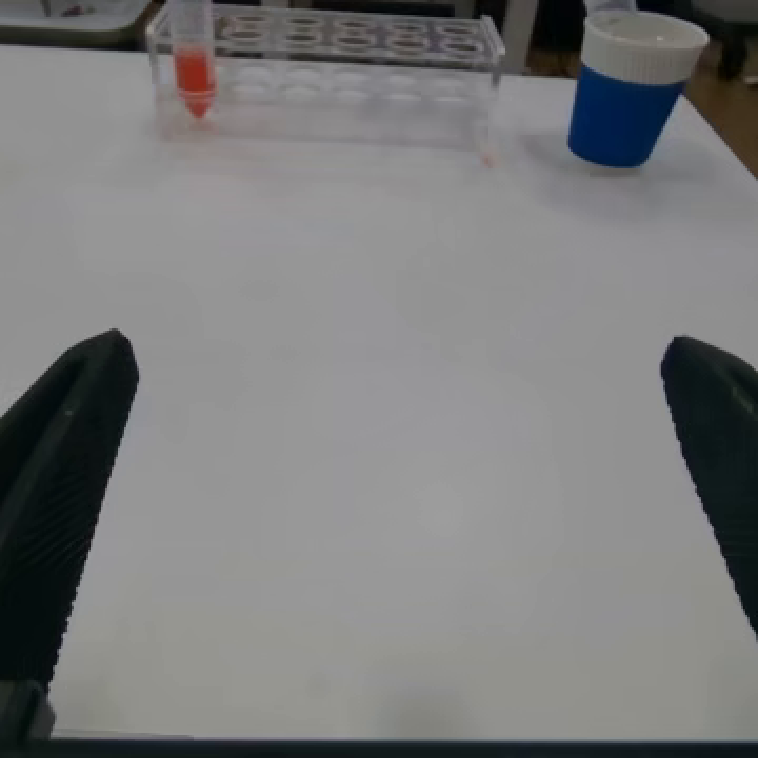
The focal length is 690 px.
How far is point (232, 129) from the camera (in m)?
0.505
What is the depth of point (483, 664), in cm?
23.0
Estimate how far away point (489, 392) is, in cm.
32.4
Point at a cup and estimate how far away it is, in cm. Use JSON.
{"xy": [641, 45], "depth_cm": 41.7}
